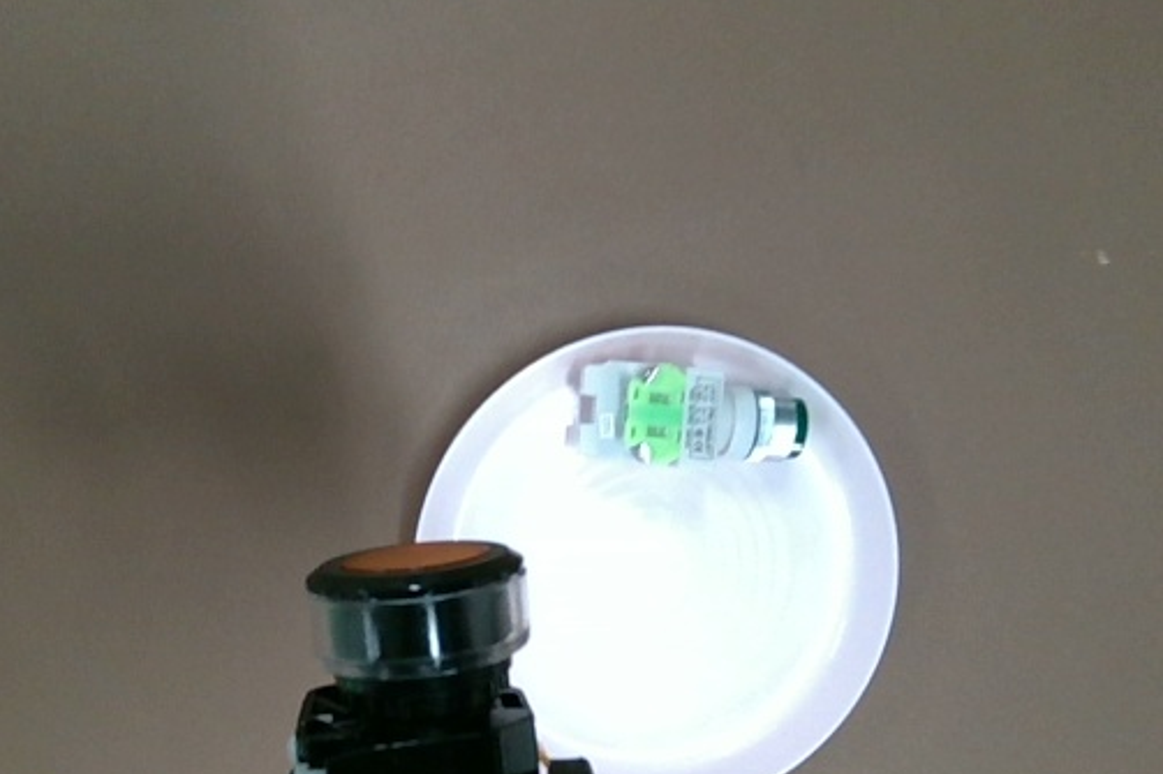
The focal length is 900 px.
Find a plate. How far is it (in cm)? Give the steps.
Location: (713, 599)
Endpoints: (559, 350), (803, 759)
Apparent size = √((803 - 559)² + (759 - 350)²) = 476 px
Physical size ≈ 18.4 cm
Distance from the camera = focal length · physical size / apparent size = 900 · 18.4 / 476 = 34.8 cm
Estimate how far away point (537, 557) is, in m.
0.34
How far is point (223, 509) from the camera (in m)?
0.33
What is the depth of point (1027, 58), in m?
0.35
